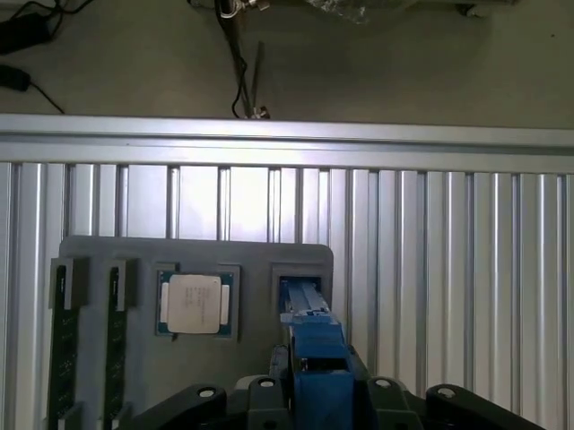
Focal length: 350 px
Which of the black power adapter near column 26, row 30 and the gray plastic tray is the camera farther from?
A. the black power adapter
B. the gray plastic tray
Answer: A
